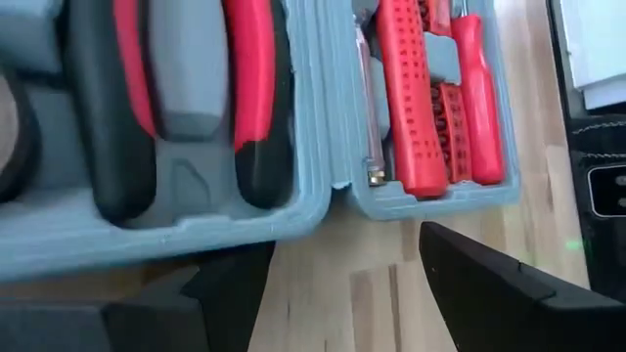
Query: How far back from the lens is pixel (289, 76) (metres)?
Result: 0.091
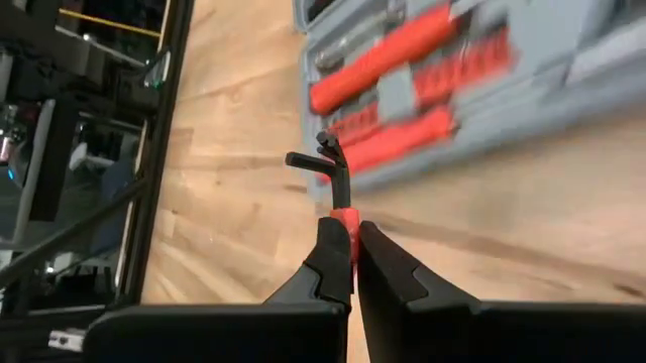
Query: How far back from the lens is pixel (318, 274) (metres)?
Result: 0.069
